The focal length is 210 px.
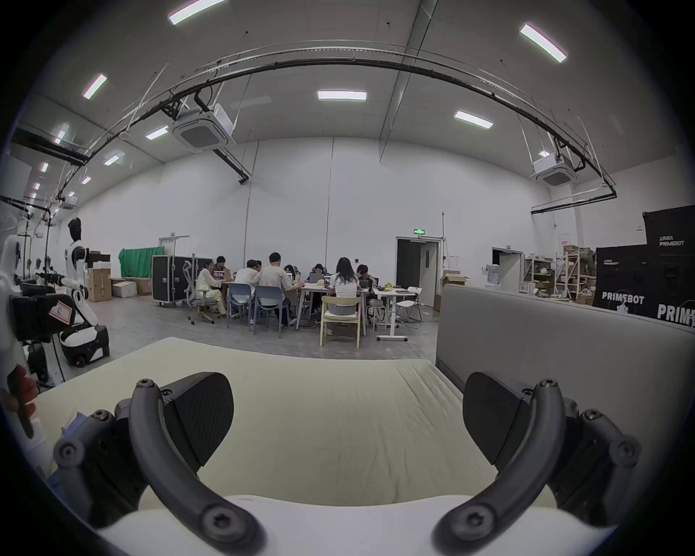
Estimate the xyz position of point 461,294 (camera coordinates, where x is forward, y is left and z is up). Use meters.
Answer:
(0.963, -0.593, -0.083)

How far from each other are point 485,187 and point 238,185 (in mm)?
8763

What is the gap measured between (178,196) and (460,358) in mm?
9110

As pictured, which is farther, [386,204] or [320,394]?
[386,204]

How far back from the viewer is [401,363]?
120.9cm

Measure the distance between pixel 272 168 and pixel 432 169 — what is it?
5.313 metres

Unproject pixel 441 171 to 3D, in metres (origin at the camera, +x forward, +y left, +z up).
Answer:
(5.973, -3.231, 3.657)

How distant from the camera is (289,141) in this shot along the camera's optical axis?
5.771 meters

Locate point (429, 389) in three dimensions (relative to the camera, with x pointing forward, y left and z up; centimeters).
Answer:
(88.1, -40.7, -55.1)

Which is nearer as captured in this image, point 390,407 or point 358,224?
point 390,407

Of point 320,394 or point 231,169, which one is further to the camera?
point 231,169

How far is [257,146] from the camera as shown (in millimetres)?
5730

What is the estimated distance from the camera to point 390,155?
5.898 metres

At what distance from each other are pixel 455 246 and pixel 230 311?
21.432 feet

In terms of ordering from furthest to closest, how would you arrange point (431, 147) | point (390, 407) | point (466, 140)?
point (431, 147)
point (466, 140)
point (390, 407)

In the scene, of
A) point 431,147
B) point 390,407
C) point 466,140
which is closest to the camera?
point 390,407

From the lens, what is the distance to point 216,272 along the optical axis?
12.565 feet

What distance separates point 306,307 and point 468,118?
6.668 metres

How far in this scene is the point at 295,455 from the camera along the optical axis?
1.534 feet

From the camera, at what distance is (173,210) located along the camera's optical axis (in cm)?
567.8

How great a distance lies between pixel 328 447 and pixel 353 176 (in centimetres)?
652.0

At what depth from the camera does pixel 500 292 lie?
2.216 ft

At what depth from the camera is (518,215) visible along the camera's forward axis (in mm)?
6175
